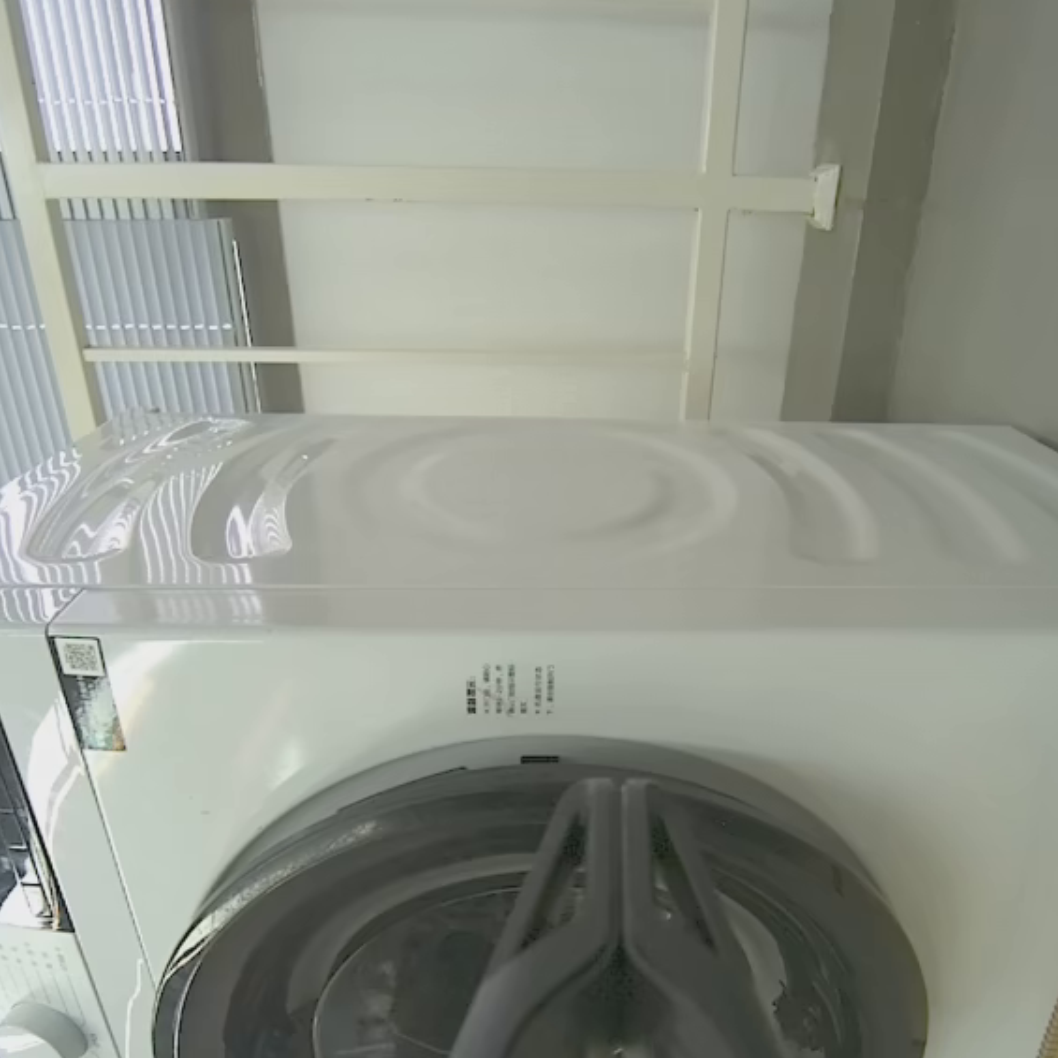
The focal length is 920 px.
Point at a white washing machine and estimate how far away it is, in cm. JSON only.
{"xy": [246, 675], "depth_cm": 44.0}
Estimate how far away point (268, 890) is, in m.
0.455
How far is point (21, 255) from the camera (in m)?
1.073
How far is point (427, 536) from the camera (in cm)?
52.7
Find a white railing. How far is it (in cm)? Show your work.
Position in the image: (712, 188)
Opposite edges: (15, 210), (832, 210)
Span in the image = 832 - 15 = 817 px
Physical span ≈ 88.7 cm
Depth = focal length * physical span / span in the image = 920 * 88.7 / 817 = 99.9 cm
